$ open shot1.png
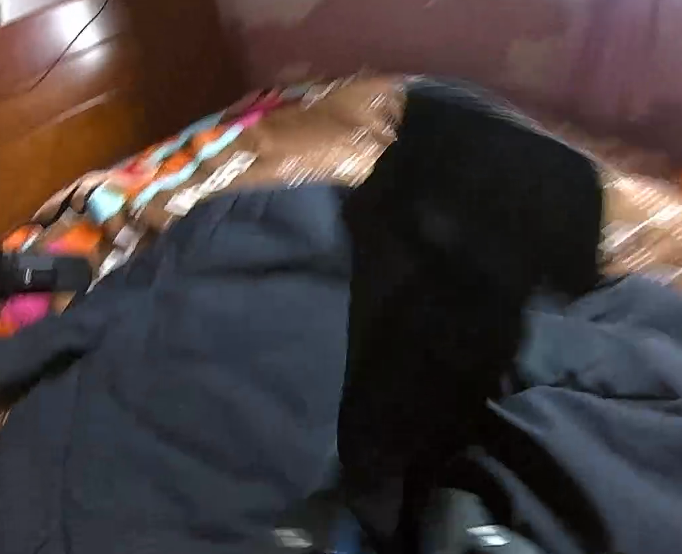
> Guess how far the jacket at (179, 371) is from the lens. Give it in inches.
Roughly 10.0in
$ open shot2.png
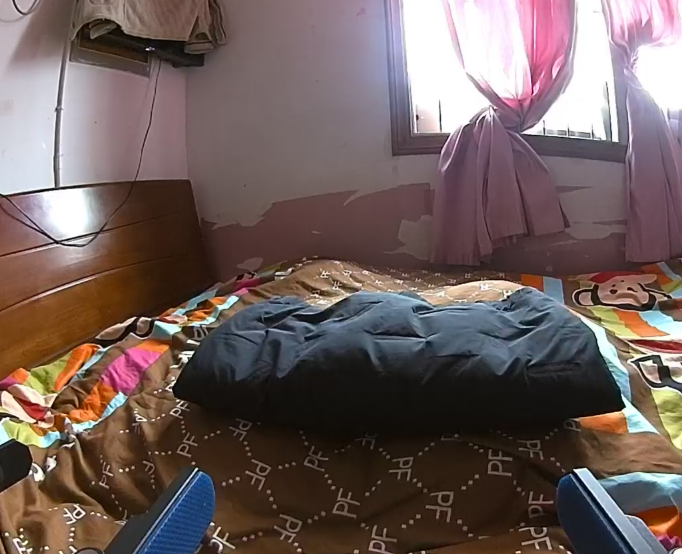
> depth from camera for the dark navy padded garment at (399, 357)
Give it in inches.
Roughly 17.1in
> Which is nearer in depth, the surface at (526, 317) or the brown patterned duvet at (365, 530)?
The brown patterned duvet at (365, 530)
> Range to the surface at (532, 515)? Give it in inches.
Roughly 12.1in
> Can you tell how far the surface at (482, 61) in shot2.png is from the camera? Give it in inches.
Roughly 50.0in
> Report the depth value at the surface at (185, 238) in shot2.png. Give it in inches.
Roughly 62.2in
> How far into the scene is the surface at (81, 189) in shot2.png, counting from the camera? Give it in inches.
Roughly 42.9in
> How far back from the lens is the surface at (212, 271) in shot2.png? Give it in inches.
Roughly 70.4in
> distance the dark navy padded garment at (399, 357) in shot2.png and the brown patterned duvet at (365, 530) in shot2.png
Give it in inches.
Roughly 7.4in
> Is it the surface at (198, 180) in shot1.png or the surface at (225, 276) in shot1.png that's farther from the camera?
The surface at (198, 180) in shot1.png
